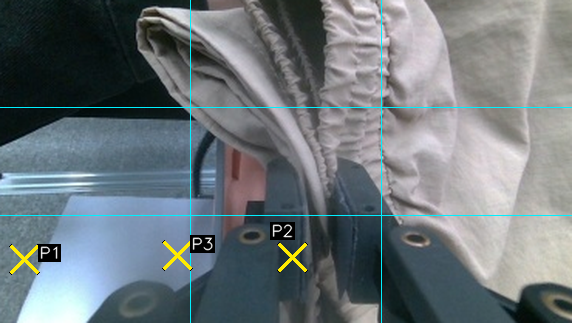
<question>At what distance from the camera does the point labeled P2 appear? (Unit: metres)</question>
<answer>~0.077 meters</answer>
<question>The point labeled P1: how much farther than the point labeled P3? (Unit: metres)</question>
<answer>~0.639 meters</answer>
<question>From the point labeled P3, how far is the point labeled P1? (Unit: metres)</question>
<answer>~0.922 meters</answer>
